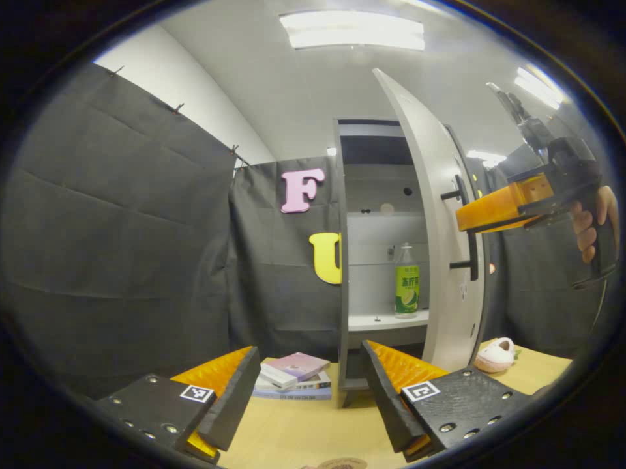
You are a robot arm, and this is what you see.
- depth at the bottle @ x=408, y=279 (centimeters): 46.4
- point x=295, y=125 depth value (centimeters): 246.3
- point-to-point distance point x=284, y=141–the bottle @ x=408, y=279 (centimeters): 300.8
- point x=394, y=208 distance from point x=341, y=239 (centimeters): 41.0
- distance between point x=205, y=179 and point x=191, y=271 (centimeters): 58.3
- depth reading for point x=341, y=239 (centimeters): 46.1
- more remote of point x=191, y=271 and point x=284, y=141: point x=284, y=141
